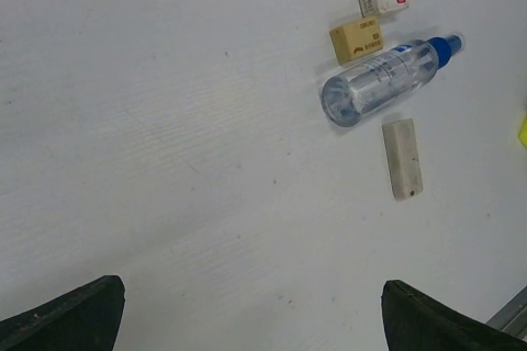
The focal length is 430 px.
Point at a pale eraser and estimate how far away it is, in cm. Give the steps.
Location: (400, 137)
Endpoints: (397, 122), (409, 196)
Apparent size = √((409 - 397)² + (196 - 122)²) = 75 px
True size ≈ 5.2 cm
Distance = focal length · true size / apparent size = 430 · 5.2 / 75 = 29.8 cm
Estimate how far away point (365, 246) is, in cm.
29.6
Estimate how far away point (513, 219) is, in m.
0.406
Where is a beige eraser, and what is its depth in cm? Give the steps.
Location: (356, 38)
Endpoints: (352, 22), (363, 55)
Apparent size = √((363 - 352)² + (55 - 22)²) = 35 px
True size ≈ 2.0 cm
Distance = focal length · true size / apparent size = 430 · 2.0 / 35 = 24.6 cm
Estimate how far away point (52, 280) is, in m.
0.189
